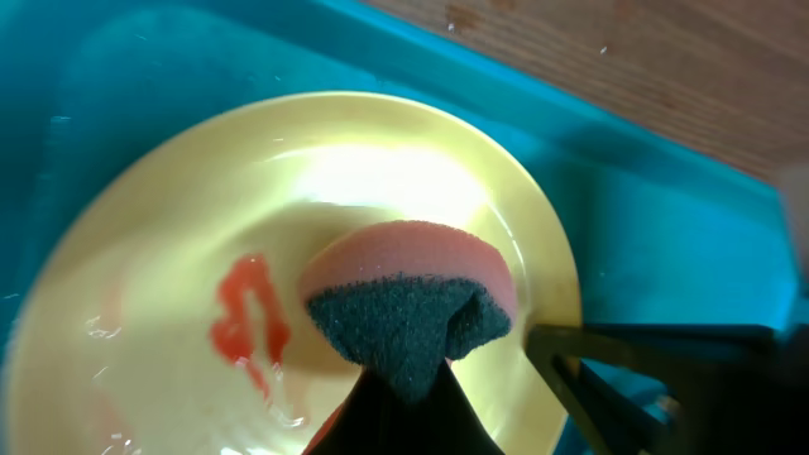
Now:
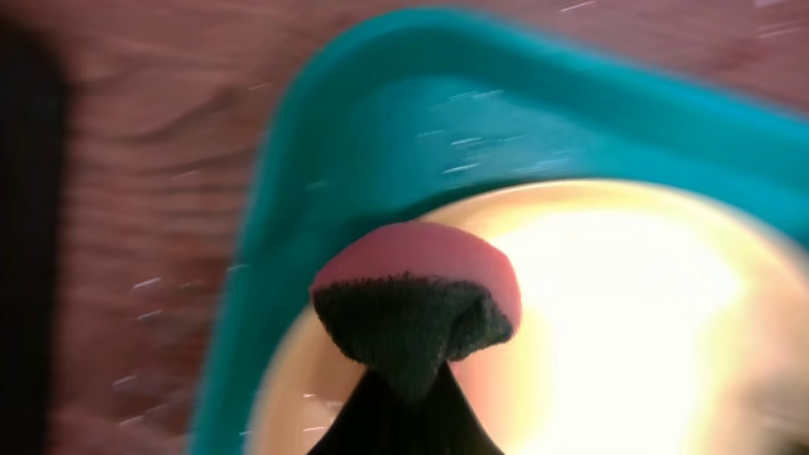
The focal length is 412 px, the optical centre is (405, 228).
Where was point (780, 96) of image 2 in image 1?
[489, 57]
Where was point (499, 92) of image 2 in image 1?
[259, 36]
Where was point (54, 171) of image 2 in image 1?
out of view
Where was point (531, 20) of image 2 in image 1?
out of view
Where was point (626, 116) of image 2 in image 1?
[374, 64]
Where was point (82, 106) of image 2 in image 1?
out of view
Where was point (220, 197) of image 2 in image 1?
out of view
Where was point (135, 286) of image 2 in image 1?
out of view
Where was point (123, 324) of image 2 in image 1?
out of view
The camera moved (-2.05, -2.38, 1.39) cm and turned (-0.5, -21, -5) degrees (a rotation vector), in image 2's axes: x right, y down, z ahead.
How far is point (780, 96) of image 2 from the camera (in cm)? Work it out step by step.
Match in image 1: (489, 57)
Lens distortion: small
With the camera's turn undone = (489, 57) rotated by (0.5, 21, 5) degrees = (687, 40)
Shift in x = 687 - 780 = -93 px
Pixels from centre = 687 - 405 = 282 px
Depth = (focal length * move right - pixels from centre * move ahead) / shift = (412 * (-2.05) - 282 * 1.39) / (-93) = (-844.6 - 391.98) / (-93) = -1236.58 / (-93) = 13.3 cm
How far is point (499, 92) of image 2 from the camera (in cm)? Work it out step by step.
Match in image 1: (259, 36)
Lens distortion: small
With the camera's turn undone = (259, 36) rotated by (0.5, 21, 5) degrees = (432, 36)
Shift in x = 432 - 499 = -67 px
Pixels from centre = 432 - 405 = 27 px
Depth = (focal length * move right - pixels from centre * move ahead) / shift = (412 * (-2.05) - 27 * 1.39) / (-67) = (-844.6 - 37.53) / (-67) = -882.13 / (-67) = 13.2 cm
